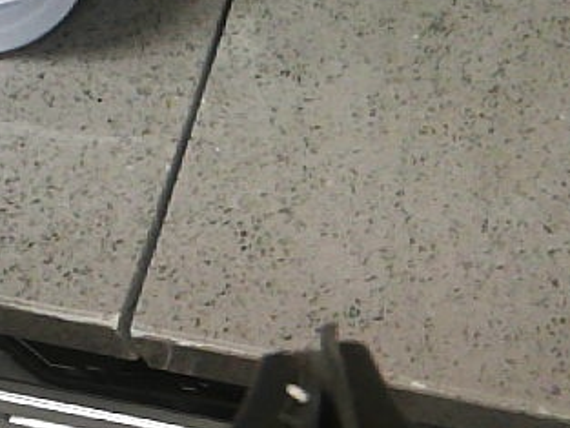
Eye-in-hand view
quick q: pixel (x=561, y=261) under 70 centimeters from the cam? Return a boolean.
True
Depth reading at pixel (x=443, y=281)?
30.2 centimeters.
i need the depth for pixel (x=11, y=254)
31.3 centimeters.
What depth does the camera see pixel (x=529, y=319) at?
29.5 centimeters.
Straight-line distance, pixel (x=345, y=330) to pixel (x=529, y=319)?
6.0 centimeters.
